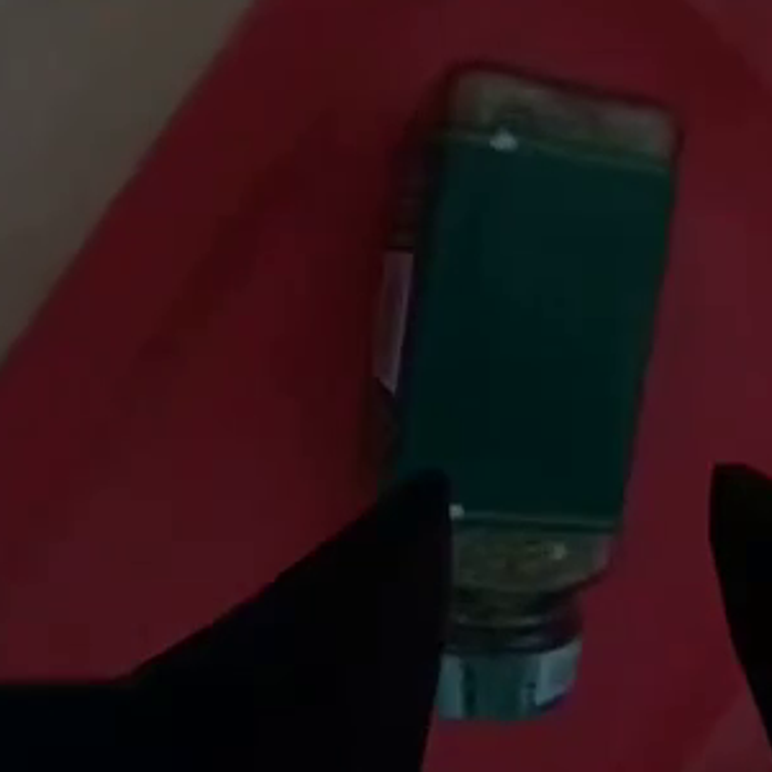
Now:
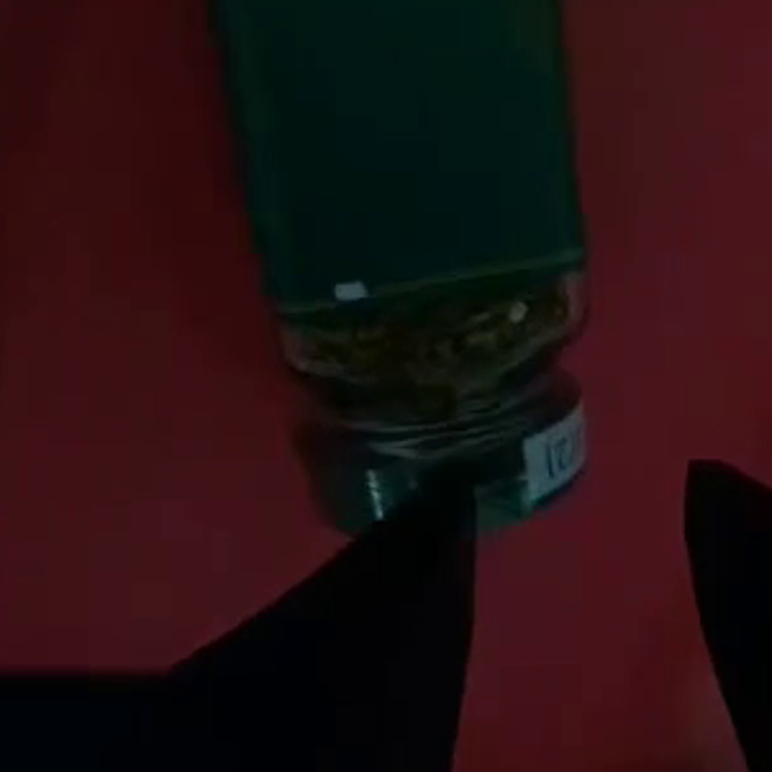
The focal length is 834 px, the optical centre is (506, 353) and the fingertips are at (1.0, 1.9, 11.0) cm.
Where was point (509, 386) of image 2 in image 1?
[538, 607]
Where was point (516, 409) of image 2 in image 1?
[537, 627]
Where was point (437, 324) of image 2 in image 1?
[500, 545]
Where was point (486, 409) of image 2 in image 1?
[516, 620]
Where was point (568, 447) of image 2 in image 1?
[564, 668]
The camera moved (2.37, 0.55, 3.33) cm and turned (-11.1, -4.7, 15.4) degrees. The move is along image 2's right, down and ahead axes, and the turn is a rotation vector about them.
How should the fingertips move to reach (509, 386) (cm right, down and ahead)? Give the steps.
Match in image 1: (538, 607)
Lens distortion: small
With the camera's turn undone = (538, 607) rotated by (11.1, 4.7, -15.4) degrees = (647, 416)
Parallax in x = 647 − 509 = 138 px
Pixels from centre = 647 − 506 = 141 px
Depth = (focal length × move right − pixels from centre × move ahead) ÷ parallax = (834 × 2.37 − 141 × 3.33) ÷ 138 = (1976.58 − 469.53) ÷ 138 = 1507.05 ÷ 138 = 10.9 cm
Right of the camera = (x − centre x) × depth ÷ focal length = (509 − 506) × 10.9 ÷ 834 = 0.0 cm
Down from the camera = (y − centre y) × depth ÷ focal length = (386 − 353) × 10.9 ÷ 834 = 0.4 cm
From the fingertips = (right, down, depth) − fingertips = (0.0, 0.4, 10.9) − (1.0, 1.9, 11.0) = (-1.0, -1.5, -0.1) cm
Between the fingers? maybe
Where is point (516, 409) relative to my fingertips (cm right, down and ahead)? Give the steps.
Match in image 1: (537, 627)
Lens distortion: small
With the camera's turn undone = (537, 627) rotated by (11.1, 4.7, -15.4) degrees = (651, 434)
Parallax in x = 651 − 516 = 135 px
Pixels from centre = 651 − 506 = 145 px
Depth = (focal length × move right − pixels from centre × move ahead) ÷ parallax = (834 × 2.37 − 145 × 3.33) ÷ 135 = (1976.58 − 482.85) ÷ 135 = 1493.73 ÷ 135 = 11.1 cm
Right of the camera = (x − centre x) × depth ÷ focal length = (516 − 506) × 11.1 ÷ 834 = 0.1 cm
Down from the camera = (y − centre y) × depth ÷ focal length = (409 − 353) × 11.1 ÷ 834 = 0.7 cm
From the fingertips = (right, down, depth) − fingertips = (0.1, 0.7, 11.1) − (1.0, 1.9, 11.0) = (-0.9, -1.2, 0.1) cm
Between the fingers? maybe
